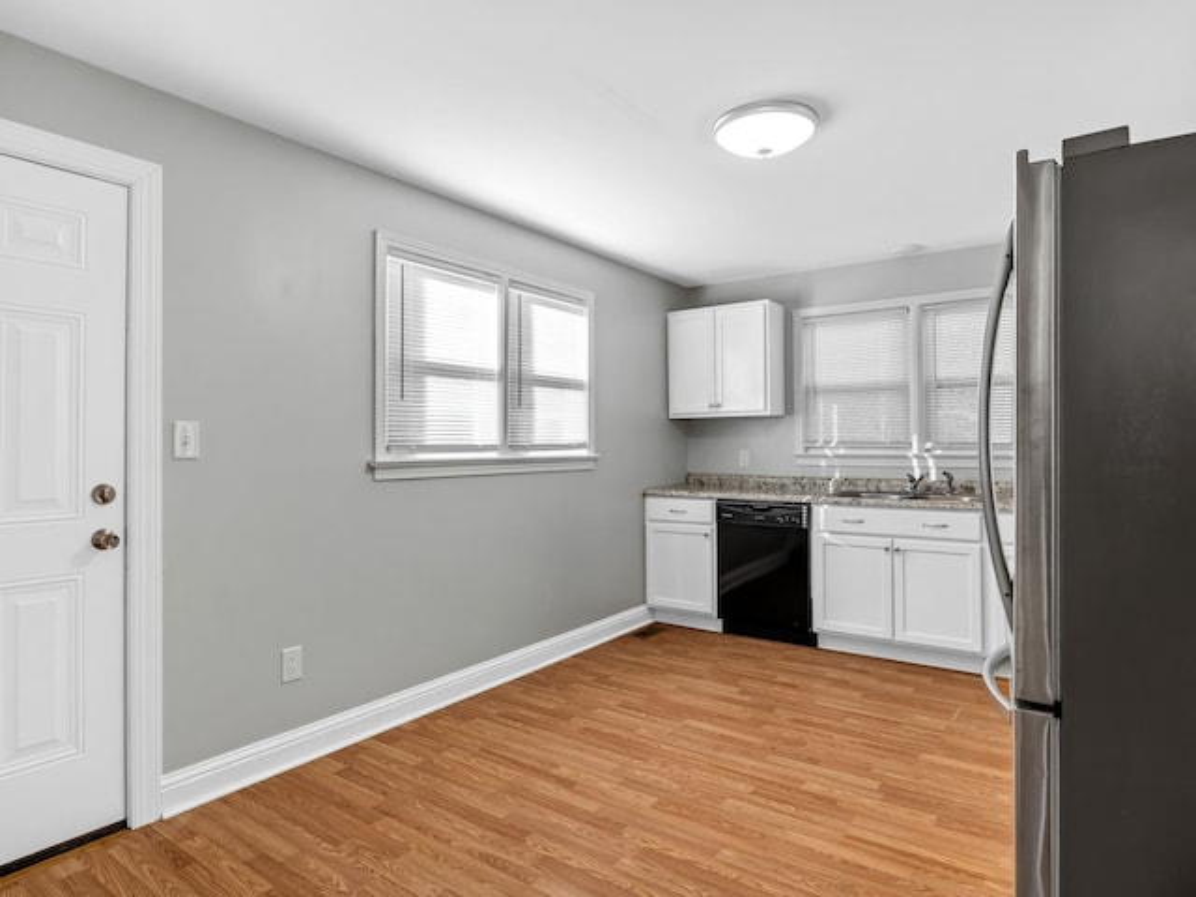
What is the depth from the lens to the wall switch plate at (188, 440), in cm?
238.7
